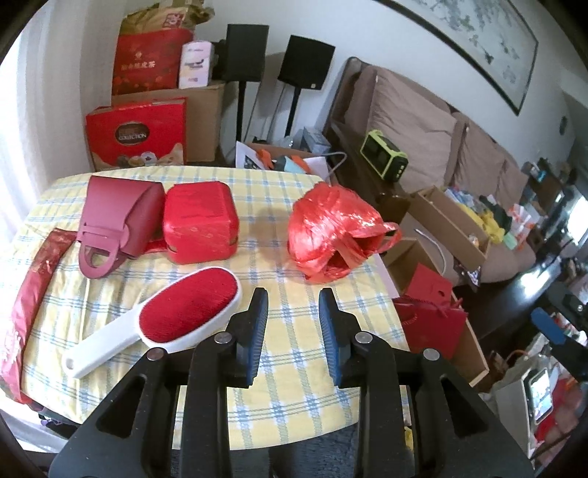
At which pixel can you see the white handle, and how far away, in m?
column 110, row 341, 0.13 m

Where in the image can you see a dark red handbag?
column 113, row 224

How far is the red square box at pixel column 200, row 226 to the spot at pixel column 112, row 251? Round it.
0.11 m

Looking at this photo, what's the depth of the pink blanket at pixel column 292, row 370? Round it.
I can't tell, because I don't see any pink blanket.

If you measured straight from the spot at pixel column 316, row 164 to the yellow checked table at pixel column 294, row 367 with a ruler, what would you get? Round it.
0.75 m

